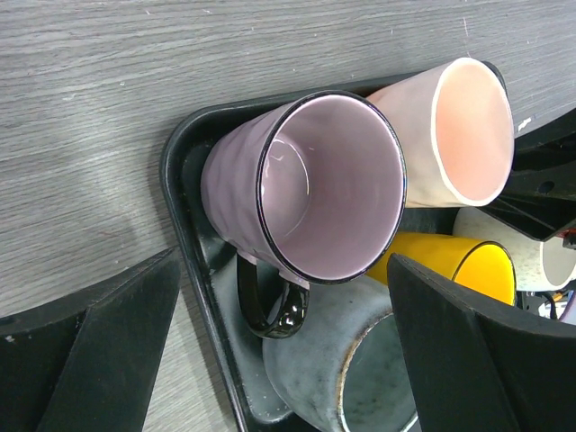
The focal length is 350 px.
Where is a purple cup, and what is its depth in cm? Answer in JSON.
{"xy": [304, 182], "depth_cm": 24.5}
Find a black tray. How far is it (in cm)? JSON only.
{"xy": [261, 411], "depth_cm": 25.1}
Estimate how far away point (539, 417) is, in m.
0.064
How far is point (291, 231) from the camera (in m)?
0.241
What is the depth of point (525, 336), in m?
0.063
